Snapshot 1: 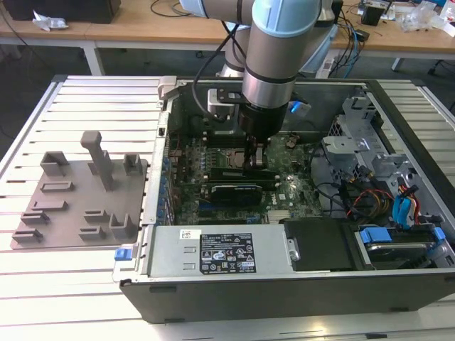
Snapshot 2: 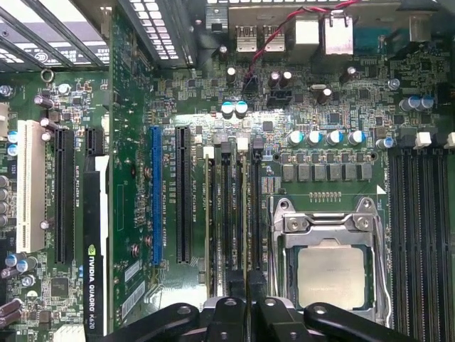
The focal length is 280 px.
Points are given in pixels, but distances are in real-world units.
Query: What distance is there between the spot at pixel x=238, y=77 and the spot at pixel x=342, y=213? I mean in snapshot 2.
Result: 117 millimeters.
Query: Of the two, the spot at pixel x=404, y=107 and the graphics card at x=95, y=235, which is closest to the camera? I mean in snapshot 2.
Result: The graphics card at x=95, y=235.
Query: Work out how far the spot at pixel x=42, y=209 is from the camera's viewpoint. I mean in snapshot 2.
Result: 188 millimeters.
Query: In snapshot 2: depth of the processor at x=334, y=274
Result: 182 millimeters.
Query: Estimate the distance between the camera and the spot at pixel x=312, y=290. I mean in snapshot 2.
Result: 182 millimeters.
